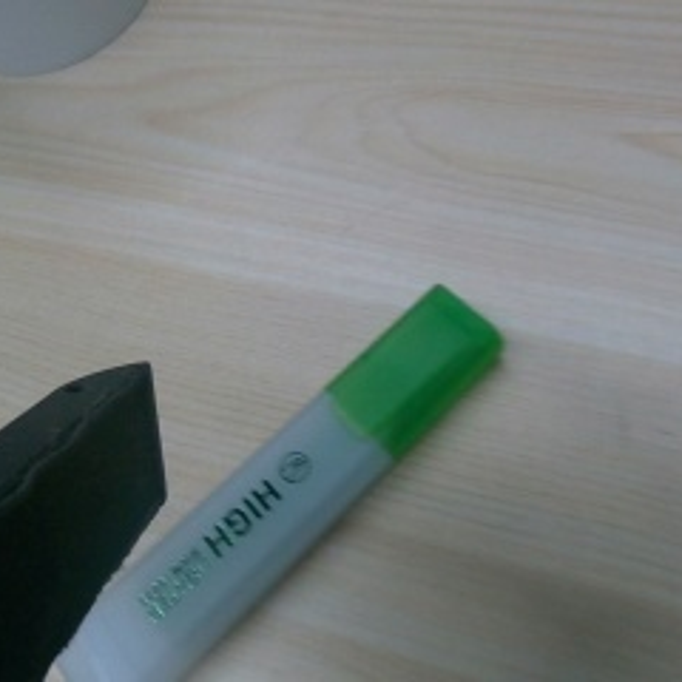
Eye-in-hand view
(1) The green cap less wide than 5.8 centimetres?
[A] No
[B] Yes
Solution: [B] Yes
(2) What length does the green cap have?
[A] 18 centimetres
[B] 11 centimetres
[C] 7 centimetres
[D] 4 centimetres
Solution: [D] 4 centimetres
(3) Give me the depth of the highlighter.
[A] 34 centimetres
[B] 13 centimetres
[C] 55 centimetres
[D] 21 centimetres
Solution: [B] 13 centimetres
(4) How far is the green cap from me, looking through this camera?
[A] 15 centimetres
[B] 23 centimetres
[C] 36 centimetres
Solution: [A] 15 centimetres
